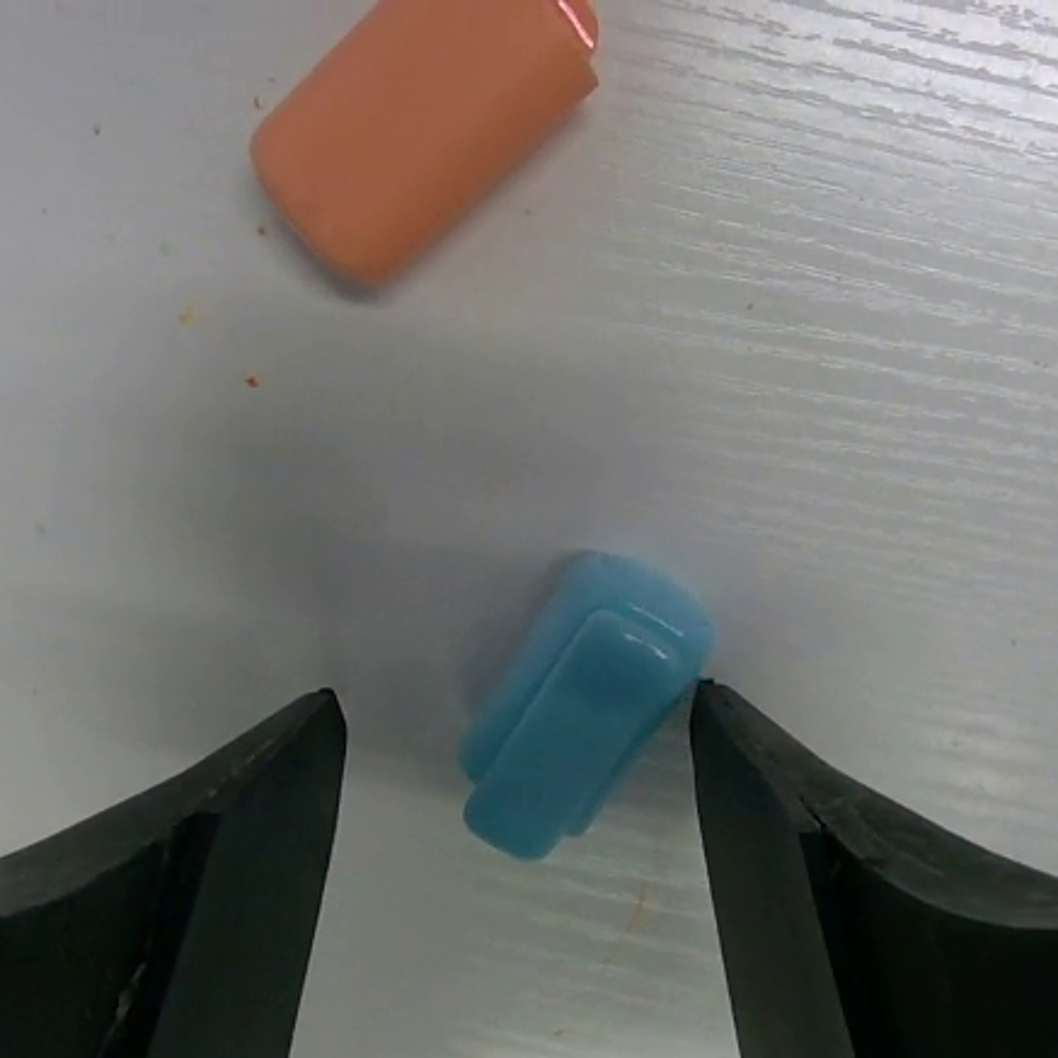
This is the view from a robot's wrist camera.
- What's the span of the blue cap located at (x=618, y=647) along its longest direction in centimetres? Digits only.
= 5
- What gripper opening do I need for the blue cap located at (x=618, y=647) in centimetres? Digits only.
= 2
- need distance the blue cap located at (x=618, y=647) to the orange marker located at (x=439, y=90)
Report lengths in centimetres. Digits only.
= 7
- Find the depth of the orange marker located at (x=439, y=90). Report lengths in centimetres. Digits only.
= 11
